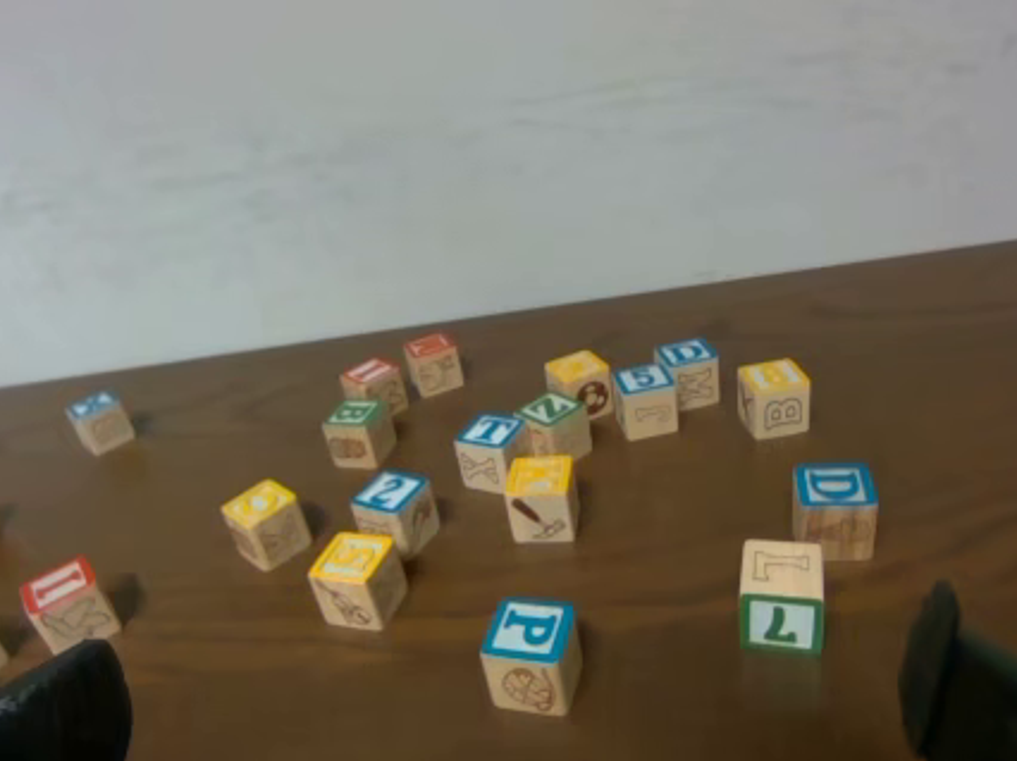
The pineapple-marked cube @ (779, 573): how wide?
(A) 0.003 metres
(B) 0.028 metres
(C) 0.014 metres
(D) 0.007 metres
(B)
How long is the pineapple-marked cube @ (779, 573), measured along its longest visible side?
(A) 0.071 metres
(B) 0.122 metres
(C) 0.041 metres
(C)
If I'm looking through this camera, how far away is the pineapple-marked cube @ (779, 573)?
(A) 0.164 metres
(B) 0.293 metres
(B)
